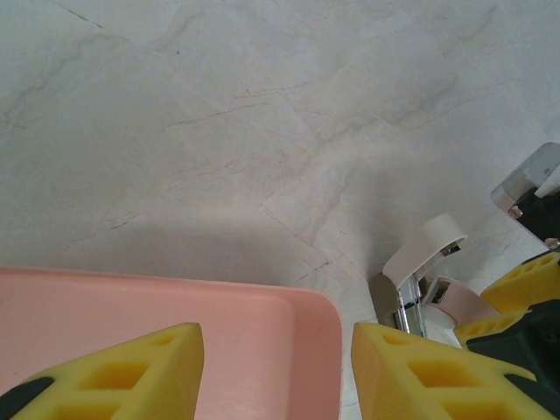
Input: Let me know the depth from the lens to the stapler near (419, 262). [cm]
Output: approx. 19.0 cm
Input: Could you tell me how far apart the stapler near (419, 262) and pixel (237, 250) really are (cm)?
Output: approx. 10.3 cm
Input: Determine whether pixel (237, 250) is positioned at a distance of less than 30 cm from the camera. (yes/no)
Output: yes
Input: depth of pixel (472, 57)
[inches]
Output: approx. 11.8 in
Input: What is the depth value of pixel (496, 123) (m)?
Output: approx. 0.302 m
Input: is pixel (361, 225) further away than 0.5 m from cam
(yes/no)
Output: no
